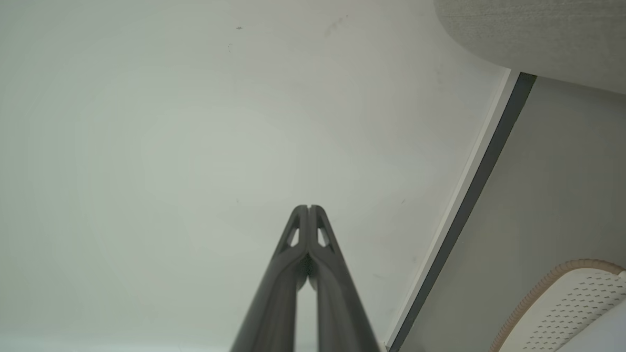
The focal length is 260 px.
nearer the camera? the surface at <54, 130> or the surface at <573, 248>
surface at <573, 248>
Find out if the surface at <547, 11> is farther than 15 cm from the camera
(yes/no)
Yes
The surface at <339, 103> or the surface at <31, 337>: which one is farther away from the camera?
surface at <31, 337>
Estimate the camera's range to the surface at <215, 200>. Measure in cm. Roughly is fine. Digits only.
62
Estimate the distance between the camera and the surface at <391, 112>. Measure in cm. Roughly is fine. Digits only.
55
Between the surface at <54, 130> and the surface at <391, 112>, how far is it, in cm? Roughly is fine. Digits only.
70
